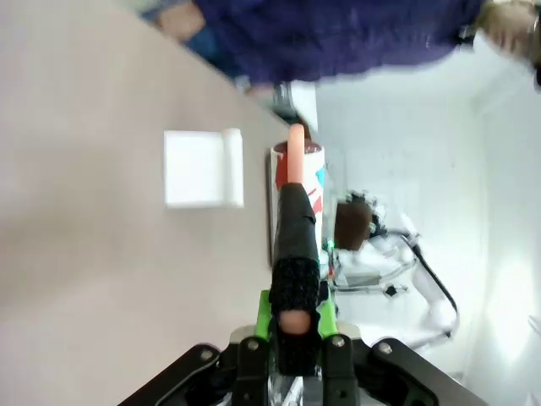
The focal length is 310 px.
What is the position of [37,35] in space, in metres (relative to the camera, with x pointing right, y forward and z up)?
(-0.226, 0.199, 0.167)

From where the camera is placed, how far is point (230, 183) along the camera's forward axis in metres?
0.439

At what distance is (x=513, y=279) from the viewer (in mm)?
2265

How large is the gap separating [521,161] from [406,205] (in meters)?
1.693

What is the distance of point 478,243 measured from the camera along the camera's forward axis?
320.7cm

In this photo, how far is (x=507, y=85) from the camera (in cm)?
213.3

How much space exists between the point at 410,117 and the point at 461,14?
3.451 meters

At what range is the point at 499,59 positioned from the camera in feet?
6.696

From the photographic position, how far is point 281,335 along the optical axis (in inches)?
4.60

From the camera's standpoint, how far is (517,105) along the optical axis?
2016mm

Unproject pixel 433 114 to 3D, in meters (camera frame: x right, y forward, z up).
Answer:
(2.077, 3.426, 1.189)

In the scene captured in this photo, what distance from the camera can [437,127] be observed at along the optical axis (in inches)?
134.62

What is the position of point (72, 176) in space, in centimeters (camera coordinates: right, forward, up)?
(-20.0, 26.4, 3.1)

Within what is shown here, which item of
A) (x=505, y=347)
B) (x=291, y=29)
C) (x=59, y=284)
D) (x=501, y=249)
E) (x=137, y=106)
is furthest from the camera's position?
(x=501, y=249)

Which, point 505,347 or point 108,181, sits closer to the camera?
point 108,181

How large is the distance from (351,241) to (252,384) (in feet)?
2.913

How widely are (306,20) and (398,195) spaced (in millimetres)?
3513

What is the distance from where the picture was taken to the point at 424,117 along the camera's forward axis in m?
3.478

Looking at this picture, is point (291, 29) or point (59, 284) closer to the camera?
point (59, 284)

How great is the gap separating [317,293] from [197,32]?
652 millimetres

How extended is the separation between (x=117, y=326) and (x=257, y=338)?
0.287 m

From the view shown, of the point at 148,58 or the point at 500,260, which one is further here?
the point at 500,260

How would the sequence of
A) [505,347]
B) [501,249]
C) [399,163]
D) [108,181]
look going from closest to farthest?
[108,181], [505,347], [501,249], [399,163]
